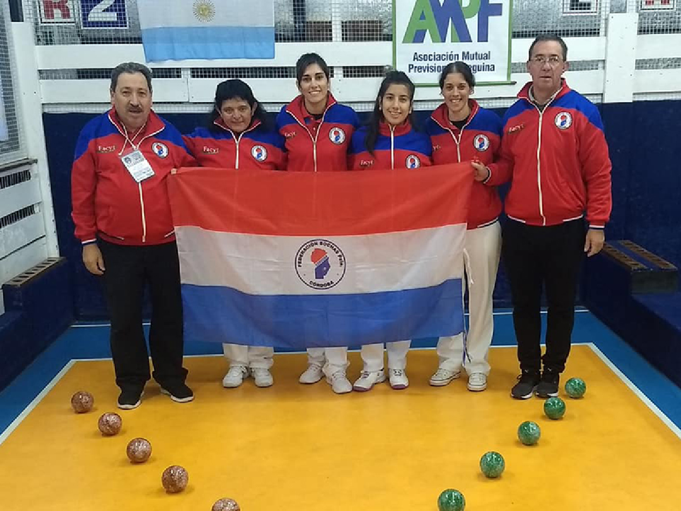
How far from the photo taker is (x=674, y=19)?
4.97 meters

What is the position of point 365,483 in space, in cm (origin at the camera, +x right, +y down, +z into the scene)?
(10, 93, 294)

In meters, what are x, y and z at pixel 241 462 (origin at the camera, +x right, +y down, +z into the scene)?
(-0.43, 0.91, 3.13)

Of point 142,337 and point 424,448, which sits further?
point 142,337

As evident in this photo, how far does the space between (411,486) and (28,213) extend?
11.1 ft

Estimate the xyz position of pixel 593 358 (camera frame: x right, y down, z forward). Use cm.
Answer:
(150, 61, 423)

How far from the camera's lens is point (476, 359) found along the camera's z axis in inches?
153

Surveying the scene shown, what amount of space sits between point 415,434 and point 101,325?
2.76m

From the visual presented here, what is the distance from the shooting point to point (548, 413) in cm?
345

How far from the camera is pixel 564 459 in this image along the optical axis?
3088 millimetres

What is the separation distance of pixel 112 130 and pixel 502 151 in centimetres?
193

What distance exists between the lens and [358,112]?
5.03m

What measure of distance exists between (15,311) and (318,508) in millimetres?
2555

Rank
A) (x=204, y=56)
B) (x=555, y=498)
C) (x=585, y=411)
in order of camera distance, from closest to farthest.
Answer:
1. (x=555, y=498)
2. (x=585, y=411)
3. (x=204, y=56)

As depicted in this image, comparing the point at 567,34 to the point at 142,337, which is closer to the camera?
the point at 142,337

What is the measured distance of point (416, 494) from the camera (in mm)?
2836

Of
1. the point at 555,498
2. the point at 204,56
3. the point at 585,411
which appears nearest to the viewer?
the point at 555,498

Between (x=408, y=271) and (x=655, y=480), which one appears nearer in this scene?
(x=655, y=480)

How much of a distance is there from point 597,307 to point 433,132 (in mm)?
2144

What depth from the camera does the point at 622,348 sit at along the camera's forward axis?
4395 millimetres

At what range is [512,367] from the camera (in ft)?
13.6

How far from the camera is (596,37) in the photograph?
195 inches

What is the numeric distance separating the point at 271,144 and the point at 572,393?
201cm
